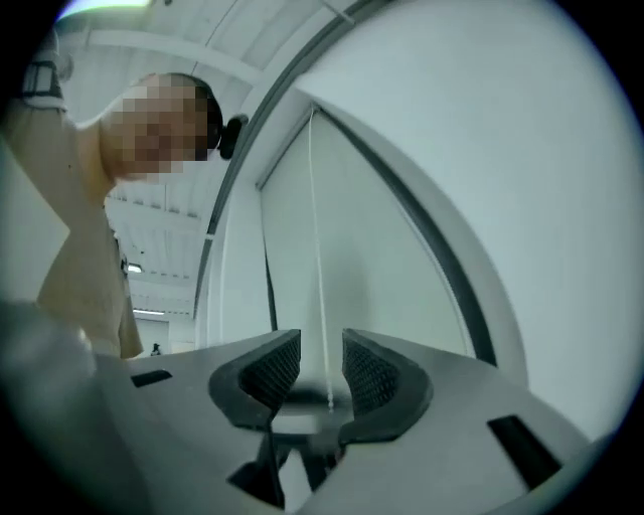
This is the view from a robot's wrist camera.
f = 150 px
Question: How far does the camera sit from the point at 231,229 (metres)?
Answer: It's roughly 0.841 metres from the lens.

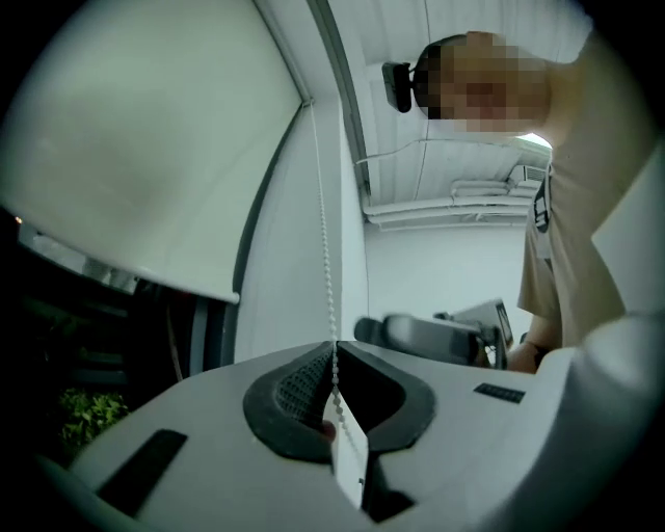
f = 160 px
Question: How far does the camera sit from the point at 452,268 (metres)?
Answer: It's roughly 1.649 metres from the lens.

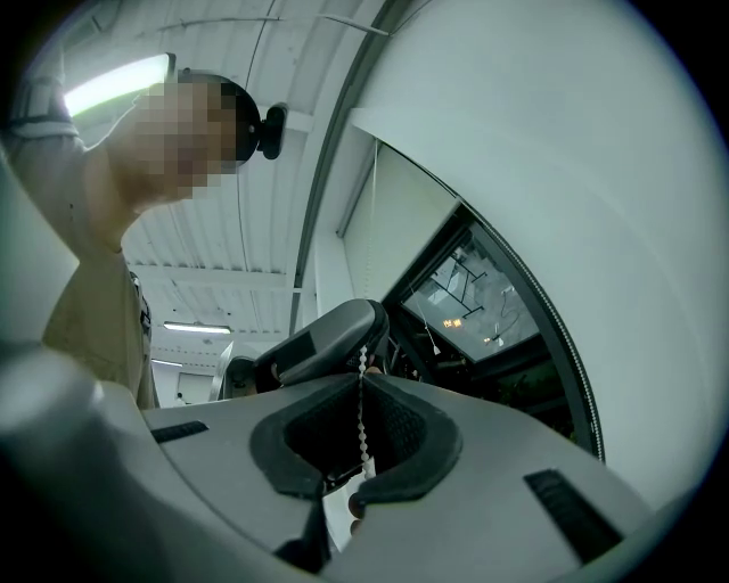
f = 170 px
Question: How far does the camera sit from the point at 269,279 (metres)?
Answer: It's roughly 2.005 metres from the lens.

